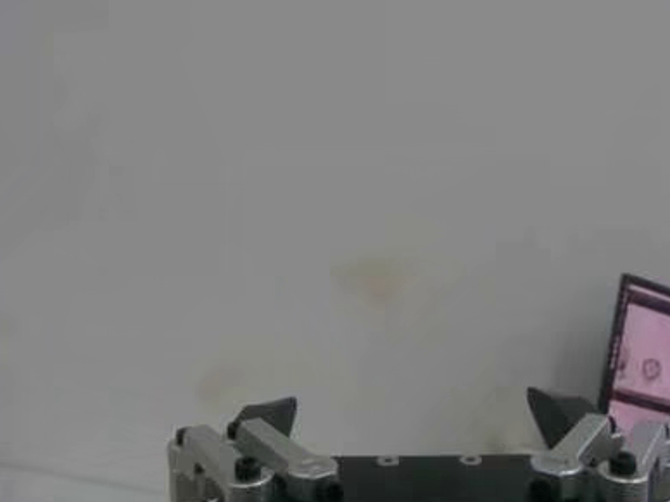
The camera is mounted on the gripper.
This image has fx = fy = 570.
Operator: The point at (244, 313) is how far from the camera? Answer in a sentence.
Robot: The depth at the point at (244, 313) is 734 mm.
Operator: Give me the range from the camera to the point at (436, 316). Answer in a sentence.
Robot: From the lens, the point at (436, 316) is about 765 mm away.
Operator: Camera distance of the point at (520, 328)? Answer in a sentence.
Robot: Relative to the camera, the point at (520, 328) sits at a depth of 779 mm.
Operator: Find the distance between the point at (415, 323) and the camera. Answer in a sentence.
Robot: The image puts the point at (415, 323) at a depth of 760 mm.
